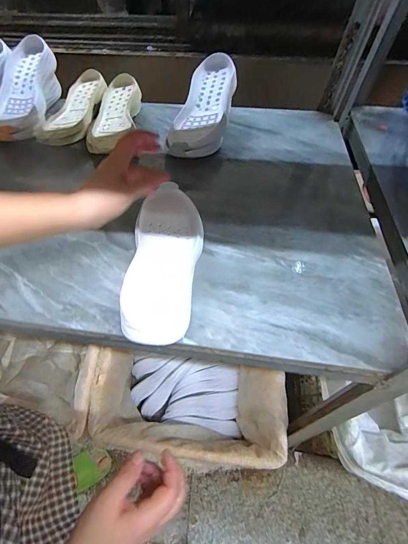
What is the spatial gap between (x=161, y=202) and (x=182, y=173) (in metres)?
0.13

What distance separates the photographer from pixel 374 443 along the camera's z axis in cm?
83.3

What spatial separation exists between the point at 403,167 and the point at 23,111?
80.5 cm

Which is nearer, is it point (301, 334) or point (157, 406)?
point (301, 334)

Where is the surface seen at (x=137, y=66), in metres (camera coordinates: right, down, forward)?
(-0.306, -0.912, 1.334)

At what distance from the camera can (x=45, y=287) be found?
43.3cm

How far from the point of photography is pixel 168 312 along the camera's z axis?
40.3cm

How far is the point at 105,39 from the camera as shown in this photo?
1575 millimetres

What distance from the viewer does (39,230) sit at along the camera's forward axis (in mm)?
342

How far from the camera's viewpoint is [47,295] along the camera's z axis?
1.396 ft

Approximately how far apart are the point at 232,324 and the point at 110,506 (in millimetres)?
241

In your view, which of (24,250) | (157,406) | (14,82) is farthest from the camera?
(157,406)

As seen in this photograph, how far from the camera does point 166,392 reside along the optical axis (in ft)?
3.42

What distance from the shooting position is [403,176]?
2.120 ft

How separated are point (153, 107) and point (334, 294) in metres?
0.61

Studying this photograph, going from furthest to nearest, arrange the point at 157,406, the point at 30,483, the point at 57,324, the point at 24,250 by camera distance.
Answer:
the point at 157,406, the point at 30,483, the point at 24,250, the point at 57,324

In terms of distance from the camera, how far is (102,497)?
0.970ft

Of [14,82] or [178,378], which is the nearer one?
[14,82]

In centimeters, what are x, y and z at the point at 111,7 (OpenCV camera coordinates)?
(-50.6, -141.2, 157.9)

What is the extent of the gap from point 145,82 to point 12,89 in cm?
86.8

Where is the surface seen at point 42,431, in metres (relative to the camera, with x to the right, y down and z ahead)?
(-0.351, 0.343, 0.625)

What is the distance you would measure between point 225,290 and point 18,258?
0.33m

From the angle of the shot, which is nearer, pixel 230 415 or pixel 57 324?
pixel 57 324
